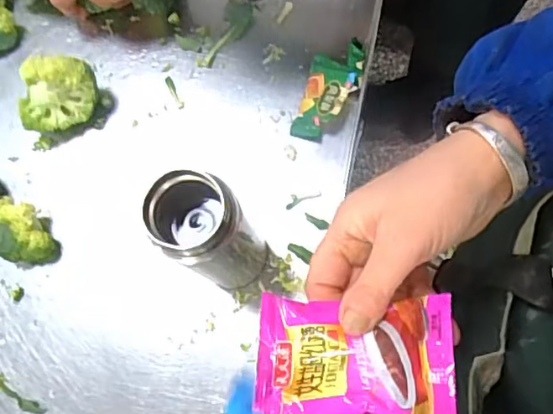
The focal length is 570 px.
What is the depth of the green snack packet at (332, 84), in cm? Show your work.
Endpoints: (350, 43), (318, 141)
Actual span ≈ 9.8 cm
Span in the image = √((350 − 318)² + (141 − 43)²) = 103 px
Depth = focal length × actual span / span in the image = 570 × 9.8 / 103 = 54.2 cm
